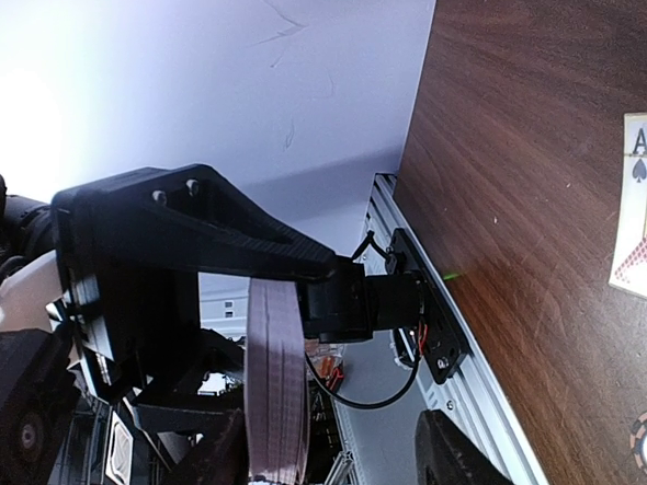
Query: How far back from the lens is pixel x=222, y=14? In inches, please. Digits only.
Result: 15.0
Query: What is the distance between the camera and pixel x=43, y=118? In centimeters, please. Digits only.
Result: 41.1
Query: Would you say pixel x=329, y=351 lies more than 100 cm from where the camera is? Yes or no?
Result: No.
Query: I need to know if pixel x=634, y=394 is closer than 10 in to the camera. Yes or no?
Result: Yes.
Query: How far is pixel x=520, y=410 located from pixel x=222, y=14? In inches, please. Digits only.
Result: 20.2
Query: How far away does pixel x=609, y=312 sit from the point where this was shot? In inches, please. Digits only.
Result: 6.9
